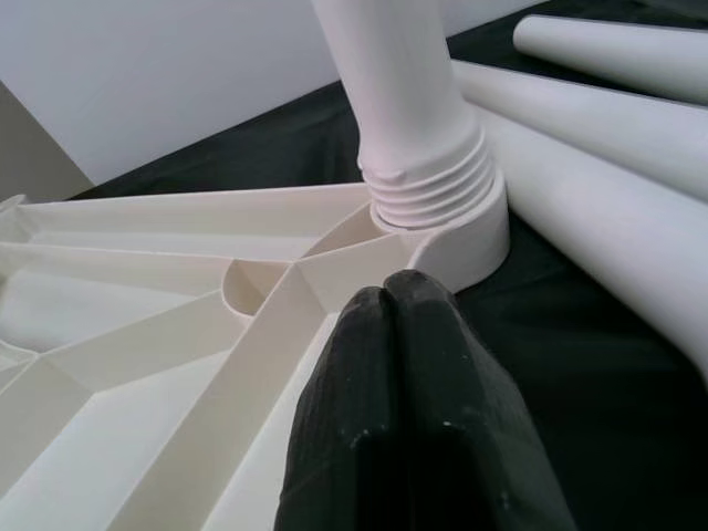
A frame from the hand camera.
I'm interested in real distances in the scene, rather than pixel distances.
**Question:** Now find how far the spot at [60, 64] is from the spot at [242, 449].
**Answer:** 441 millimeters

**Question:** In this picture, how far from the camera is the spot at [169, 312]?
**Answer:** 199 millimeters

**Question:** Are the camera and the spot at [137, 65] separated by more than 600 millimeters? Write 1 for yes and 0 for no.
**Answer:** 0

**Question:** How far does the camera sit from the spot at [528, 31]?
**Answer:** 348 millimeters

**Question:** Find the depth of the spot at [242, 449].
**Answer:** 152 millimeters

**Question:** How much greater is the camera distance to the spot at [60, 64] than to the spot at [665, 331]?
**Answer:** 285 millimeters

